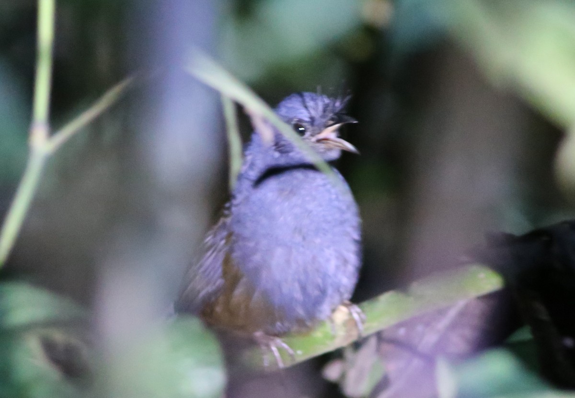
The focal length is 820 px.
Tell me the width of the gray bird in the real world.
Approximately 6.0 cm.

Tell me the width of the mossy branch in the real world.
Approximately 1.2 cm.

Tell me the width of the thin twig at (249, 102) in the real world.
Approximately 0.6 cm.

